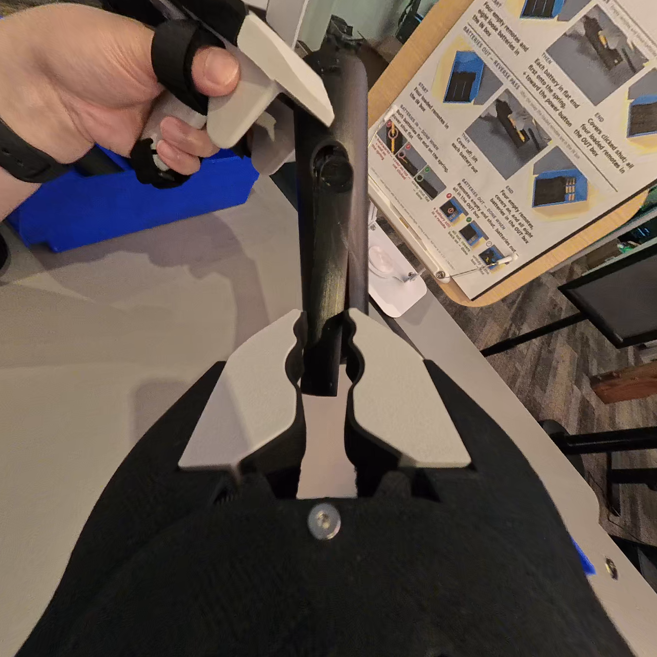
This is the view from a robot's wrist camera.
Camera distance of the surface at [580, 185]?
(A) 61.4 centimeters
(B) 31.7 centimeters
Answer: B
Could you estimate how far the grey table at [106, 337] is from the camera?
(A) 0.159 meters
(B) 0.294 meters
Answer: B
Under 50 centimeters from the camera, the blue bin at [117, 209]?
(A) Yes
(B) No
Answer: A
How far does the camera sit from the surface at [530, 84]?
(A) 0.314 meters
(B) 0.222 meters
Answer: A
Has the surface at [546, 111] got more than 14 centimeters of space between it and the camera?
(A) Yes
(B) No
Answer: A
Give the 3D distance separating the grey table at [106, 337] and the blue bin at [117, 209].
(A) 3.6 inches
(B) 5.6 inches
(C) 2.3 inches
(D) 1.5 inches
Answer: B
